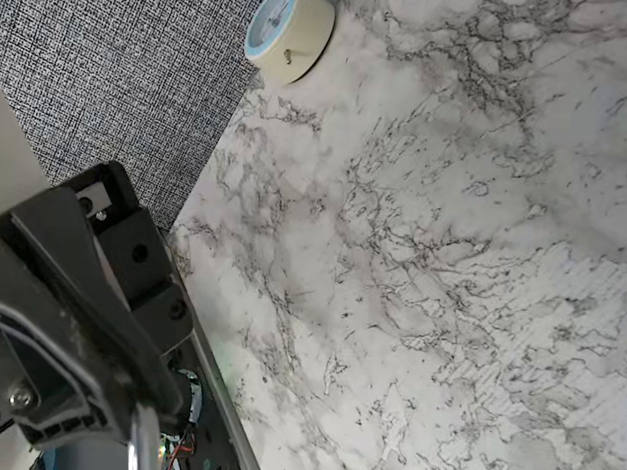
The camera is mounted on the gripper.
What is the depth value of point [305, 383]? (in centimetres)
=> 39.7 cm
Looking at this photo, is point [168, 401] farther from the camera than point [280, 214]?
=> nope
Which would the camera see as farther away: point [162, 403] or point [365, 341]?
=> point [365, 341]
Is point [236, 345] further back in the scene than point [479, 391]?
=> yep
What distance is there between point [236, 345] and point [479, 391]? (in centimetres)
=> 23.5 cm
